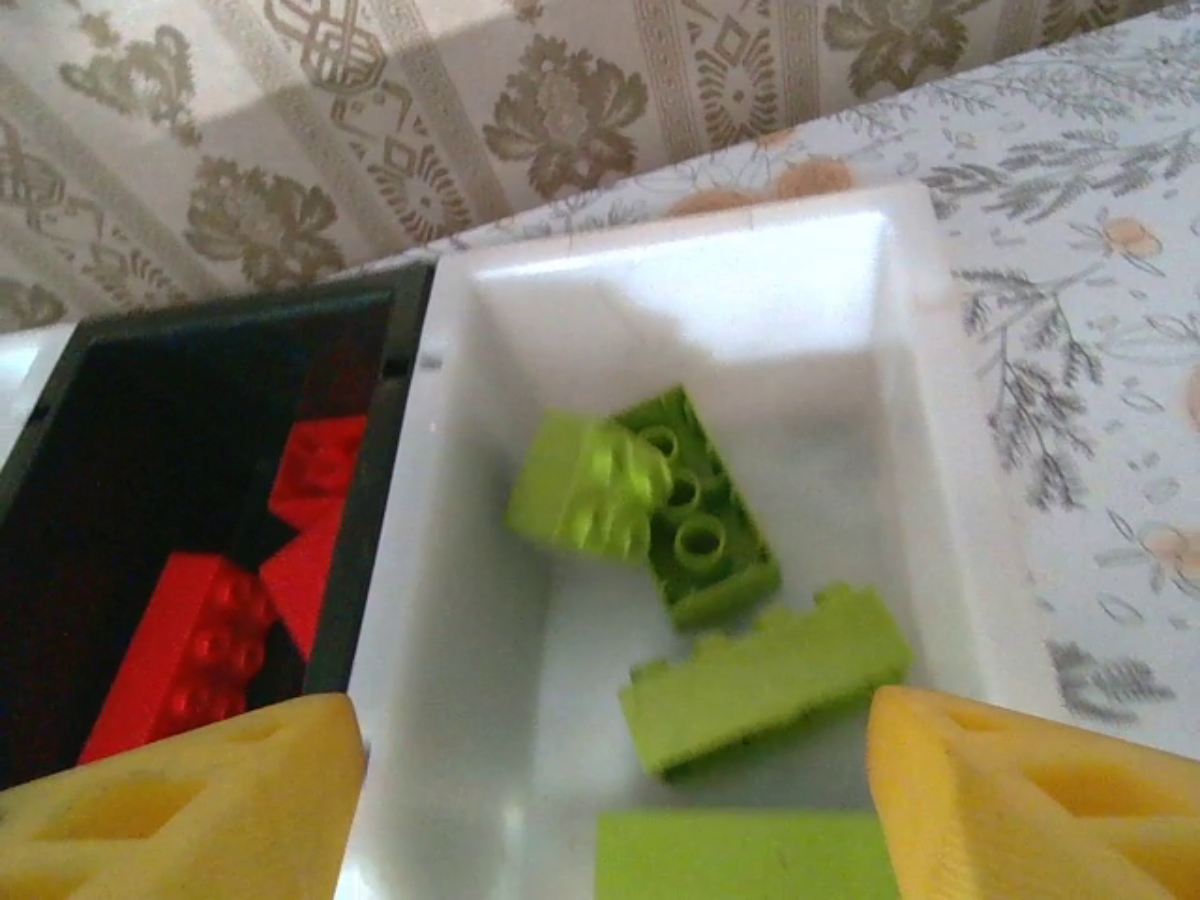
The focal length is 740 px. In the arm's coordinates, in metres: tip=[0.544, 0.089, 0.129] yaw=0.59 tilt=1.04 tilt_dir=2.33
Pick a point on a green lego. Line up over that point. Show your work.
Green lego: at (747, 685)
Where the gripper would land: (708, 805)
Error right in the picture ≈ 0.010 m
Error up in the picture ≈ 0.024 m
Picture right, in the arm's axes = (cos(yaw), sin(yaw)) = (cos(0.59), sin(0.59)) = (0.831, 0.556)
Picture up, in the arm's axes = (-sin(yaw), cos(yaw)) = (-0.556, 0.831)
Move = error right × picture right + error up × picture up = 0.010 × (0.831, 0.556) + 0.024 × (-0.556, 0.831) = (-0.005, 0.026) m
New position = tip + move = (0.544, 0.089) + (-0.005, 0.026) = (0.539, 0.115) m
Length of the move = √((-0.005)² + 0.026²) = 0.026 m
Lined up to begin with (within 0.02 m)? 0.026 ≥ 0.02, so no
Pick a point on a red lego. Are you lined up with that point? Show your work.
Red lego: at (194, 655)
Where the gripper would land: (708, 805)
Error right in the picture ≈ -0.145 m
Error up in the picture ≈ 0.045 m
Picture right, in the arm's axes = (cos(yaw), sin(yaw)) = (cos(0.59), sin(0.59)) = (0.831, 0.556)
Picture up, in the arm's axes = (-sin(yaw), cos(yaw)) = (-0.556, 0.831)
Move = error right × picture right + error up × picture up = -0.145 × (0.831, 0.556) + 0.045 × (-0.556, 0.831) = (-0.146, -0.043) m
New position = tip + move = (0.544, 0.089) + (-0.146, -0.043) = (0.398, 0.046) m
Length of the move = √((-0.146)² + (-0.043)²) = 0.152 m
Lined up (within 0.02 m)? 0.152 ≥ 0.02, so no
